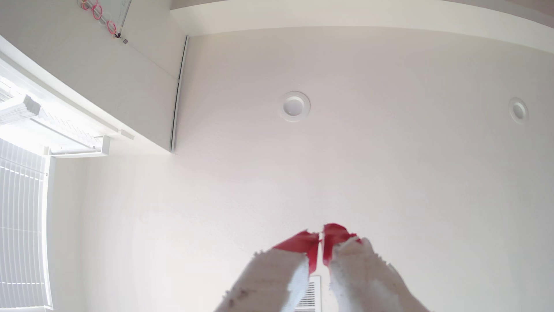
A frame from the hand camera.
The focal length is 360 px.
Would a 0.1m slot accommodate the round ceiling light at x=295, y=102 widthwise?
yes
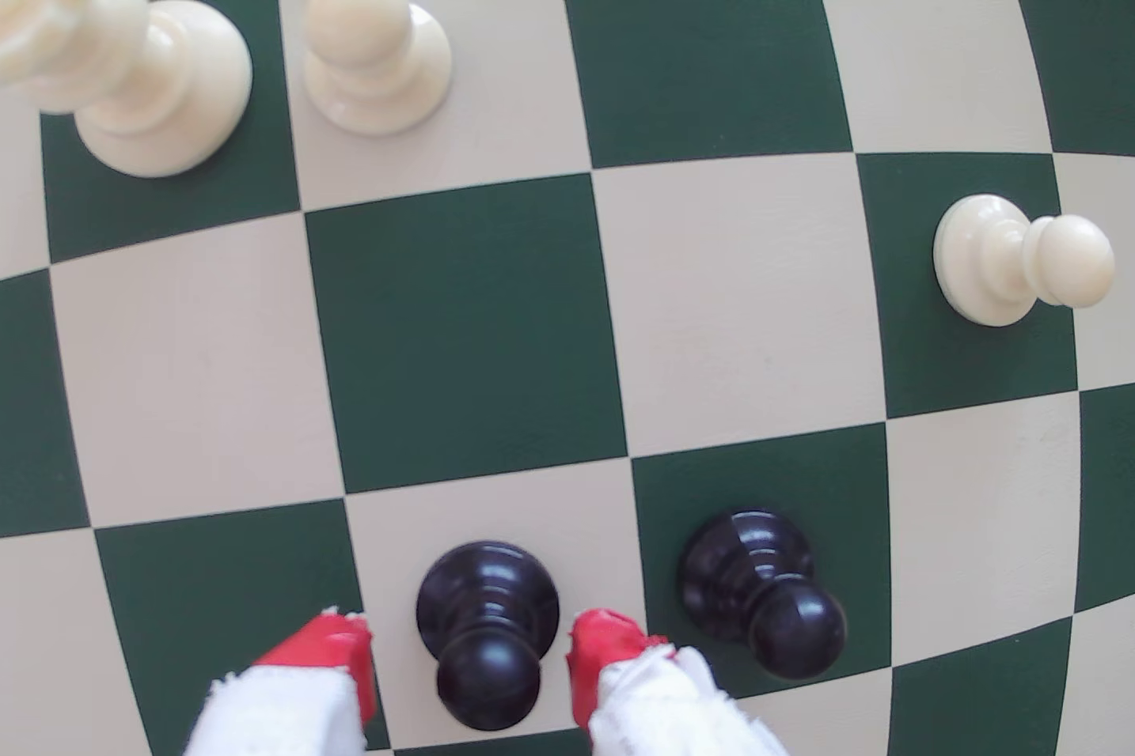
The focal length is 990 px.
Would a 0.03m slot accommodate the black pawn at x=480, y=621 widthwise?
yes
